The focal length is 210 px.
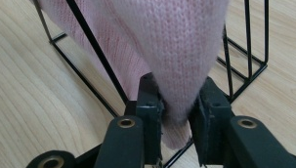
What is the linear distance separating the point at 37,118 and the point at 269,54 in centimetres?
25.5

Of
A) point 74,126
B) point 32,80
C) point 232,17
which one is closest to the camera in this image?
point 74,126

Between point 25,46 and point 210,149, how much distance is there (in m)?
0.246

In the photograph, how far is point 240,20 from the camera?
10.45 inches

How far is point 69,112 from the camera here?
0.678 ft

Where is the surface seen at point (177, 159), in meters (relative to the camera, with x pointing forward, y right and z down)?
(0.183, 0.025, 0.065)

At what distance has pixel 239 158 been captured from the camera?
61 millimetres

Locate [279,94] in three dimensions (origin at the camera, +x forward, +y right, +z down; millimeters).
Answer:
(212, 135, 11)

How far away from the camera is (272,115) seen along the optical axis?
0.660 ft

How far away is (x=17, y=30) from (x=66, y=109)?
0.132 meters

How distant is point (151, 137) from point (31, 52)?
219 millimetres

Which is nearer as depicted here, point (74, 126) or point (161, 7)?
point (161, 7)

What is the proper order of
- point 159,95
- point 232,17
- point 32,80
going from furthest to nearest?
1. point 232,17
2. point 32,80
3. point 159,95

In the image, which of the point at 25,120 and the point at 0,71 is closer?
the point at 25,120

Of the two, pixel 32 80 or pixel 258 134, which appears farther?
pixel 32 80

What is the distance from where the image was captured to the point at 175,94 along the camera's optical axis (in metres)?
0.084

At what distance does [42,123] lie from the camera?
0.202m

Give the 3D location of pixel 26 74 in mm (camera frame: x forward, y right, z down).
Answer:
(229, -128, -10)

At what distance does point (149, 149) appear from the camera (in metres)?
0.081

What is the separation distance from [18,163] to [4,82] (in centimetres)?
8.9

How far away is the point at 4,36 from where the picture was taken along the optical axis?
257mm

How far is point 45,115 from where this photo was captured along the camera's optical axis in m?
0.206

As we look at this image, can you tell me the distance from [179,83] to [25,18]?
0.880 feet
